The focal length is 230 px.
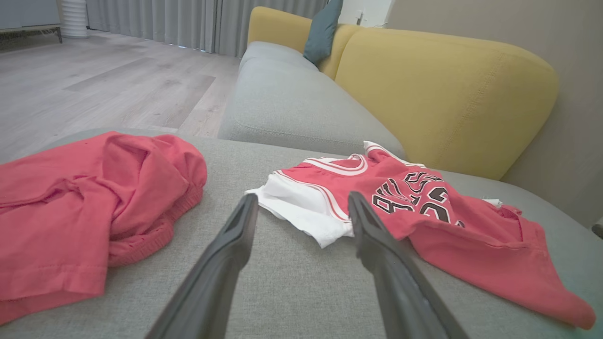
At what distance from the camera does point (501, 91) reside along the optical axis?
554 mm

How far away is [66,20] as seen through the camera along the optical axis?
210.9 centimetres

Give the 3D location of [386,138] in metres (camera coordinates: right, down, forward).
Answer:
(0.261, -0.129, 0.713)

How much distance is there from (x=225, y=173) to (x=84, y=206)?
16.1cm

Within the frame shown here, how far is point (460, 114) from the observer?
0.603 metres

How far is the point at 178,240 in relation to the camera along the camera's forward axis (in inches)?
8.35

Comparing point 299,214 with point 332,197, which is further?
point 332,197

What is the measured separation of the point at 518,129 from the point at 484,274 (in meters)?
0.608

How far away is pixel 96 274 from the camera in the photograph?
0.151m

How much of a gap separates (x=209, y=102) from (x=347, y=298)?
165.2 centimetres

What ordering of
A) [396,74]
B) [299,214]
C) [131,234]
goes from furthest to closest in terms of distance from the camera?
[396,74]
[299,214]
[131,234]

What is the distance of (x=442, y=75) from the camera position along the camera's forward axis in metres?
0.665

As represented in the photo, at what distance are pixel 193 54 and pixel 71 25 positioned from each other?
119.2 cm

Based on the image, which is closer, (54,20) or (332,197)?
(332,197)

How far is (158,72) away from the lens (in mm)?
1876

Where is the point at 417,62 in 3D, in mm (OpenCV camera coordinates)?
(396, -403, 775)

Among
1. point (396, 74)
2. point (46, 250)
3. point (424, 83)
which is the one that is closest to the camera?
point (46, 250)

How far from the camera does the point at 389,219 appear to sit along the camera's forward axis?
26.0 cm

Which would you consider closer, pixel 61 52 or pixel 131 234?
pixel 131 234

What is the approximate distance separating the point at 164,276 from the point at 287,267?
0.103 meters

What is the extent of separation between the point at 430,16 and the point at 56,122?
1881mm

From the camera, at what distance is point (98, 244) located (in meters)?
0.157

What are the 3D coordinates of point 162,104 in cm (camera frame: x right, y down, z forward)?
(-83.4, -45.4, 136.0)
